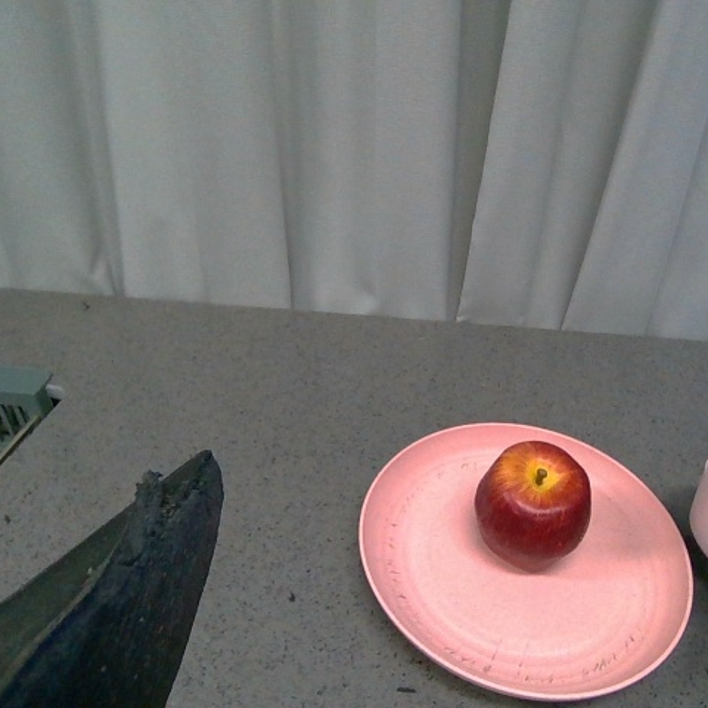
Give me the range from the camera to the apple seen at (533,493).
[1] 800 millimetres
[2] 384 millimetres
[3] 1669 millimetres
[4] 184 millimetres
2
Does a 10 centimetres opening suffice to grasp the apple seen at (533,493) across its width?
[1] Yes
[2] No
1
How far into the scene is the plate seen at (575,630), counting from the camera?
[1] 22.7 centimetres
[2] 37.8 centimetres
2
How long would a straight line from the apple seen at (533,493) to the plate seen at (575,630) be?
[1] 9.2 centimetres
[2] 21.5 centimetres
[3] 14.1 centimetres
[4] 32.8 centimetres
1
